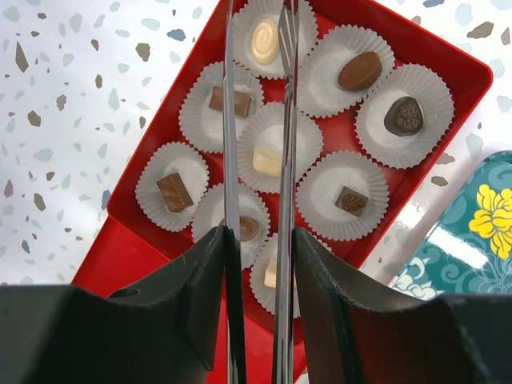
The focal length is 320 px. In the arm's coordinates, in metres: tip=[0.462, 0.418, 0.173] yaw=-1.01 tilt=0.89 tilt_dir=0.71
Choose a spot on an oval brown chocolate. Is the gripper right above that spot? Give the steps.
Oval brown chocolate: pixel (362, 71)
Where the gripper would land: (288, 215)
Error right in the image ≈ 0.063 m
Error up in the image ≈ 0.121 m
Image right, in the arm's axes = (cos(yaw), sin(yaw)) = (cos(-1.01), sin(-1.01)) = (0.532, -0.847)
Image up, in the arm's axes = (-sin(yaw), cos(yaw)) = (0.847, 0.532)
Move = error right * image right + error up * image up = 0.063 * (0.532, -0.847) + 0.121 * (0.847, 0.532) = (0.136, 0.011) m
Target = tip + move = (0.462, 0.418) + (0.136, 0.011) = (0.598, 0.429) m
Distance to move = sqrt(0.136^2 + 0.011^2) = 0.136 m
Lined up (within 0.02 m)? 0.136 >= 0.02, so no
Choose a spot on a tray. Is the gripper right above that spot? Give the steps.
Tray: pixel (118, 267)
Where the gripper would land: (288, 215)
Error right in the image ≈ -0.184 m
Error up in the image ≈ -0.059 m
Image right, in the arm's axes = (cos(yaw), sin(yaw)) = (cos(-1.01), sin(-1.01)) = (0.532, -0.847)
Image up, in the arm's axes = (-sin(yaw), cos(yaw)) = (0.847, 0.532)
Move = error right * image right + error up * image up = -0.184 * (0.532, -0.847) + (-0.059) * (0.847, 0.532) = (-0.148, 0.124) m
Target = tip + move = (0.462, 0.418) + (-0.148, 0.124) = (0.314, 0.542) m
Distance to move = sqrt((-0.148)^2 + 0.124^2) = 0.193 m
Lined up (within 0.02 m)? 0.193 >= 0.02, so no
